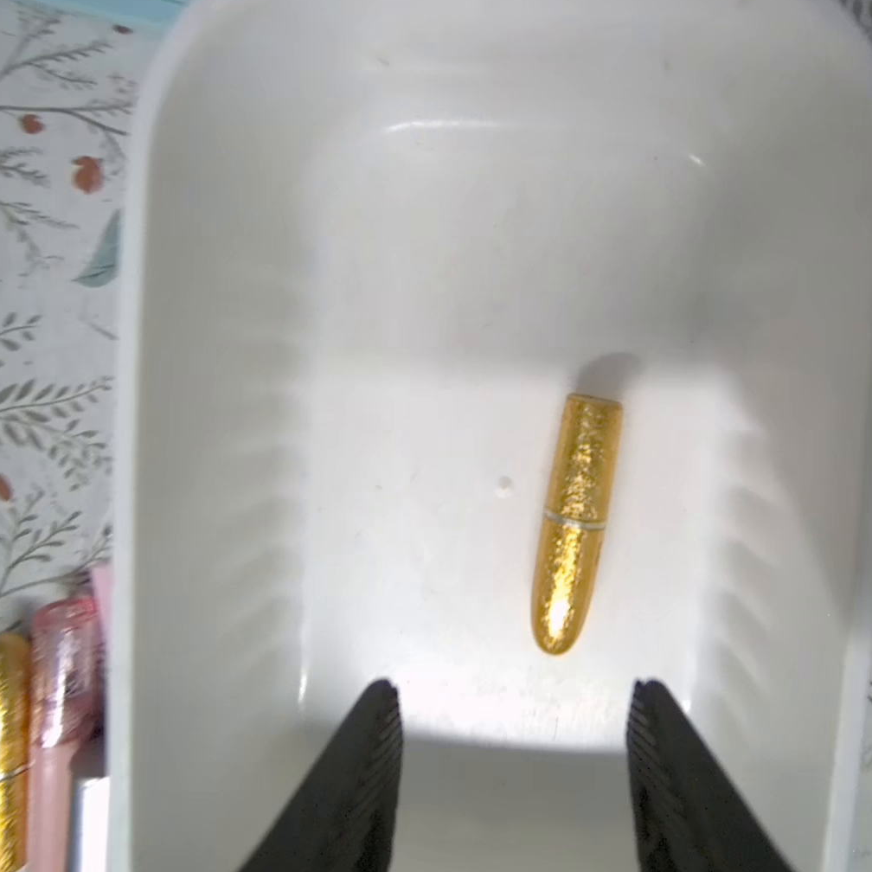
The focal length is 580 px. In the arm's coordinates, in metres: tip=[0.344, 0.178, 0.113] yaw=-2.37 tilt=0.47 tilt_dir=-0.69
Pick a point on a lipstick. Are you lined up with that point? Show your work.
Lipstick: pixel (573, 522)
Spot straight below the gripper: (540, 562)
Gap right in the picture: about 0.010 m
Gap up in the picture: about 0.012 m
Picture right, in the arm's axes = (cos(yaw), sin(yaw)) = (cos(-2.37), sin(-2.37)) = (-0.717, -0.697)
Picture up, in the arm's axes = (-sin(yaw), cos(yaw)) = (0.697, -0.717)
Move = gap right * picture right + gap up * picture up = 0.010 * (-0.717, -0.697) + 0.012 * (0.697, -0.717) = (0.001, -0.016) m
Target = tip + move = (0.344, 0.178) + (0.001, -0.016) = (0.345, 0.162) m
Length of the move = sqrt(0.001^2 + (-0.016)^2) = 0.016 m
Lined up (within 0.02 m)? 0.016 < 0.02, so yes
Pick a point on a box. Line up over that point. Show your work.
Box: pixel (221, 281)
Spot straight below the gripper: (540, 562)
Gap right in the picture: about -0.082 m
Gap up in the picture: about 0.075 m
Picture right, in the arm's axes = (cos(yaw), sin(yaw)) = (cos(-2.37), sin(-2.37)) = (-0.717, -0.697)
Picture up, in the arm's axes = (-sin(yaw), cos(yaw)) = (0.697, -0.717)
Move = gap right * picture right + gap up * picture up = -0.082 * (-0.717, -0.697) + 0.075 * (0.697, -0.717) = (0.111, 0.003) m
Target = tip + move = (0.344, 0.178) + (0.111, 0.003) = (0.455, 0.181) m
Length of the move = sqrt(0.111^2 + 0.003^2) = 0.111 m
Already lined up (within 0.02 m)? 0.111 >= 0.02, so no
